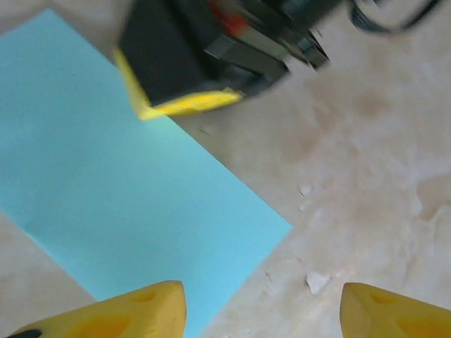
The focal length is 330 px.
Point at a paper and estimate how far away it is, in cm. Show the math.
Position in the image: (121, 196)
Edges: (43, 247), (159, 118)
Size in the image = √((159 - 43)² + (247 - 118)²) = 173 px
Physical size ≈ 9.5 cm
Distance = focal length · physical size / size in the image = 330 · 9.5 / 173 = 18.1 cm
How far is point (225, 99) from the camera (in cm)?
17.2
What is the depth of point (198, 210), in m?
0.20
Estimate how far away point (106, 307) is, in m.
0.07
